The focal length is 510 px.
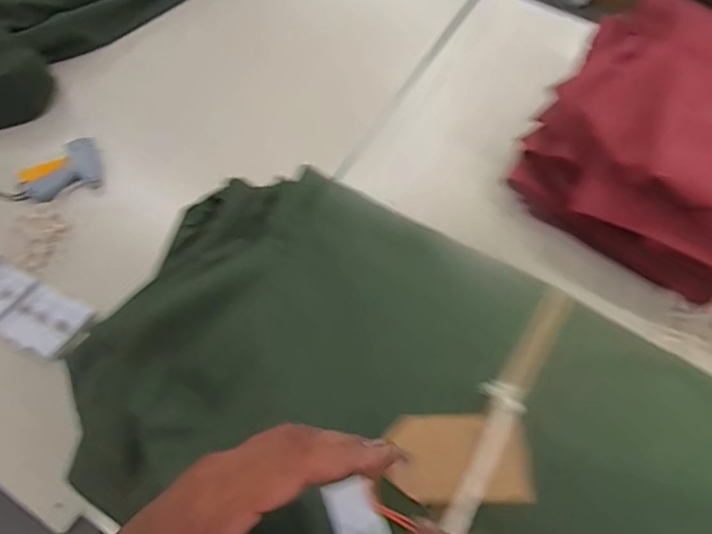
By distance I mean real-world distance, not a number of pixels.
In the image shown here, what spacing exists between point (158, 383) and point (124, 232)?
439 millimetres

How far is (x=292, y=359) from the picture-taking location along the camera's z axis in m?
0.42

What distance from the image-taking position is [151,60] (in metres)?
0.94

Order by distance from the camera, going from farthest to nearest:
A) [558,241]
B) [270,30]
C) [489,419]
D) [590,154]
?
[270,30]
[558,241]
[590,154]
[489,419]

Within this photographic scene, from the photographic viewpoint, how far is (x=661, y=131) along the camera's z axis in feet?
2.19

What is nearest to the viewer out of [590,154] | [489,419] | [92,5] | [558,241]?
[489,419]

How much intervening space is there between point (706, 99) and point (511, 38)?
465 millimetres

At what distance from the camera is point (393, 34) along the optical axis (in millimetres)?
1806

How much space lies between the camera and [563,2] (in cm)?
223.4

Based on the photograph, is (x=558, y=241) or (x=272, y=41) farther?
(x=272, y=41)

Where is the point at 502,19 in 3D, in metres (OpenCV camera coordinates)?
(0.289, -0.493, 1.050)

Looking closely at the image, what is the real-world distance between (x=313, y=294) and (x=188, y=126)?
773 millimetres

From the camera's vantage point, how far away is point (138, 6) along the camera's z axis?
36.34 inches

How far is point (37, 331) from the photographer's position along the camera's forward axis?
2.127ft

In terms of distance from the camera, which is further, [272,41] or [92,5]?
[272,41]

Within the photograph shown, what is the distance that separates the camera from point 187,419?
397 mm

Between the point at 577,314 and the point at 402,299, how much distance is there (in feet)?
0.48

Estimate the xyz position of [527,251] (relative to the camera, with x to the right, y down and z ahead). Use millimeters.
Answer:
(254, -23, 791)

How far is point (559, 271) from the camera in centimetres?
79.2

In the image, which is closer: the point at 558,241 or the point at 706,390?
the point at 706,390

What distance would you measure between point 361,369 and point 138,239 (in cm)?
50.1

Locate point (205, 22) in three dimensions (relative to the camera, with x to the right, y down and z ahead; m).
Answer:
(-0.308, -0.500, 1.020)

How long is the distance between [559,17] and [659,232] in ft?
1.98
